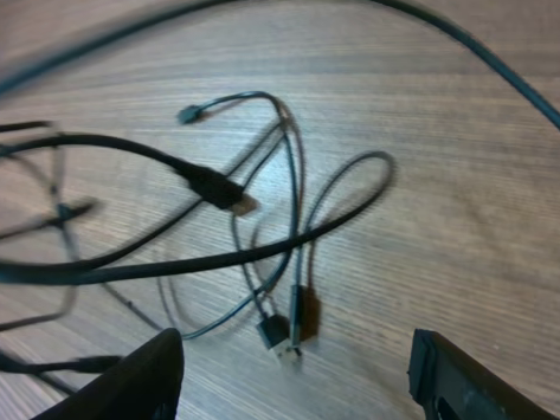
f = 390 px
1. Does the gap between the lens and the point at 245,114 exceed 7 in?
Yes
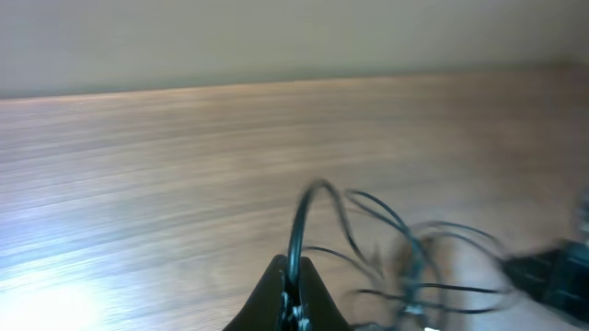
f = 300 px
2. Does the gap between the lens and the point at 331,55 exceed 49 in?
No
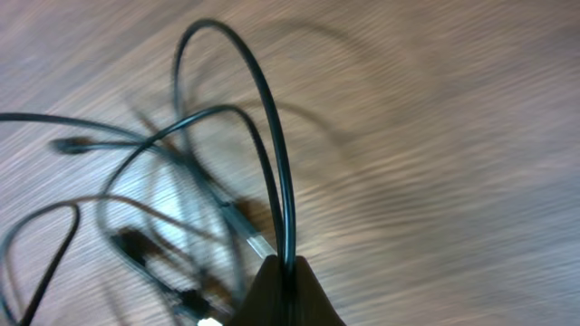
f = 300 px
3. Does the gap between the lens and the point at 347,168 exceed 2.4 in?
Yes
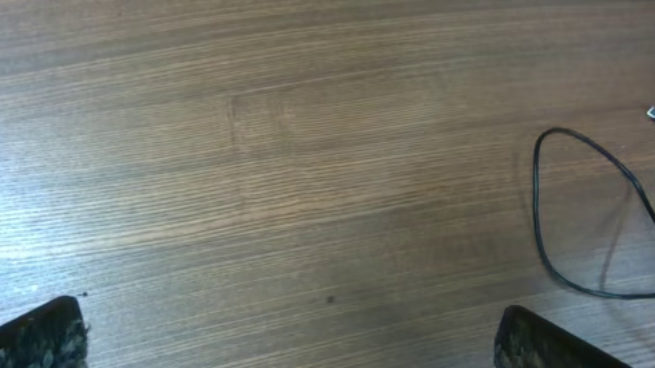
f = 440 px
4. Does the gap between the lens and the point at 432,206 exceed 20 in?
No
